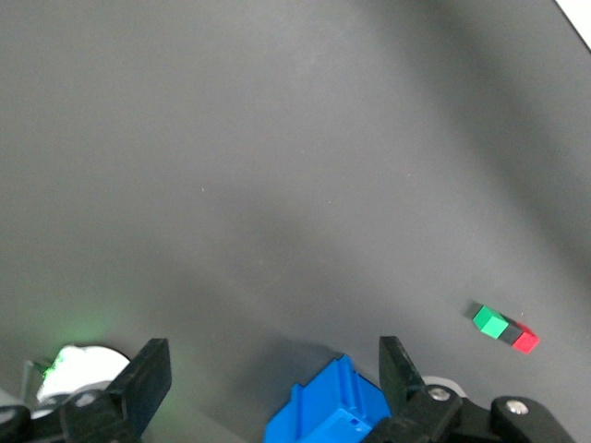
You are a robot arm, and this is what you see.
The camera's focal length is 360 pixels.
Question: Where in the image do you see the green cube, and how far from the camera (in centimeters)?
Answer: column 489, row 321, 62.2 centimeters

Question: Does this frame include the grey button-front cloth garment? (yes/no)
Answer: no

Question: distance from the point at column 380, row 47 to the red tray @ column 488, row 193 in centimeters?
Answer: red tray not found

